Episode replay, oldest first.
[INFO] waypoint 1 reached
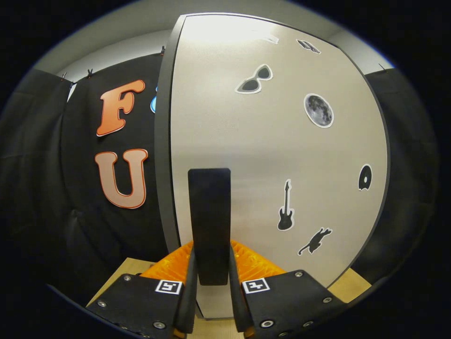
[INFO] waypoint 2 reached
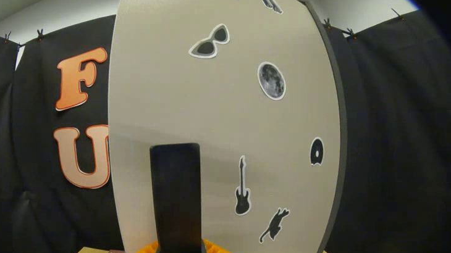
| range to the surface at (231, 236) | 160 millimeters |
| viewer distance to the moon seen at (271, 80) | 185 millimeters |
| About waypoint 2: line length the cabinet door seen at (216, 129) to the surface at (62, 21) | 1150 millimeters |
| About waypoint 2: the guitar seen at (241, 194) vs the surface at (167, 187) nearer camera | The surface at (167, 187) |
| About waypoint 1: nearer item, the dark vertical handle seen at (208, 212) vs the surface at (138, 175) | The dark vertical handle seen at (208, 212) |
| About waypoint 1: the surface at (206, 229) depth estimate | 116 millimeters |
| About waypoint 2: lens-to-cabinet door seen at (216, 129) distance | 158 millimeters |
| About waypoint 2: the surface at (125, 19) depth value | 126 millimeters |
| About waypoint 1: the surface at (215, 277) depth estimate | 116 millimeters |
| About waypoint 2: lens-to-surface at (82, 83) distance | 668 millimeters |
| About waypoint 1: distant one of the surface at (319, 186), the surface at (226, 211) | The surface at (319, 186) |
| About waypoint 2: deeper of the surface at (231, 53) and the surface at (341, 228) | The surface at (341, 228) |
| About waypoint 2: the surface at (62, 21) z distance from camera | 643 millimeters |
